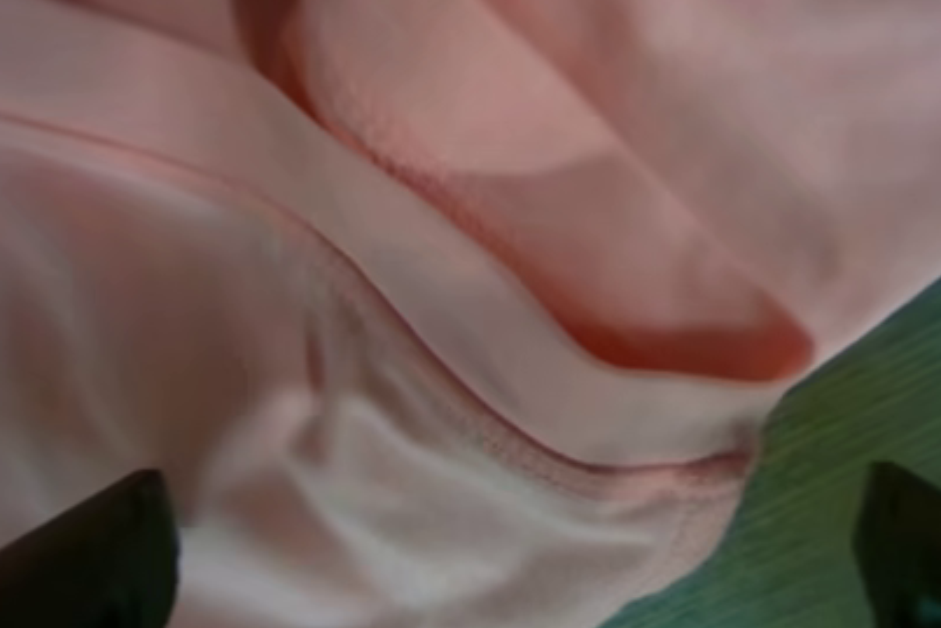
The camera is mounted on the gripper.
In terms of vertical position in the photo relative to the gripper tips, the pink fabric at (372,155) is further up.
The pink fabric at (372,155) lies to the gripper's left.
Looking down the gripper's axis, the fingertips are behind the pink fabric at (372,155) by 2.1 cm.
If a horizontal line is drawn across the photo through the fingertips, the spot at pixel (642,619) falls below it.
